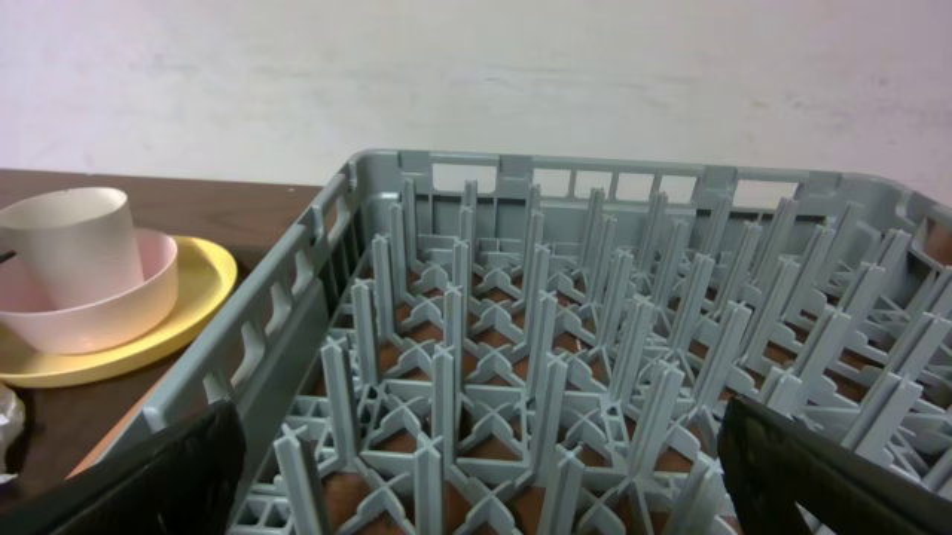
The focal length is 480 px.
To be in the horizontal centre of the wrist-camera image, the pale pink bowl at (81, 329) would need to be nudged to the right.
The answer for where the small white cup at (67, 232) is vertically in the image relative to the pale pink bowl at (81, 329) is up.
the on-screen vertical direction for getting the yellow plate at (31, 369) to the small white cup at (67, 232) is up
to line up with the gripper, the small white cup at (67, 232) should go in the frame to the right.
From the jaws, the yellow plate at (31, 369) is off to the left as seen in the photo.
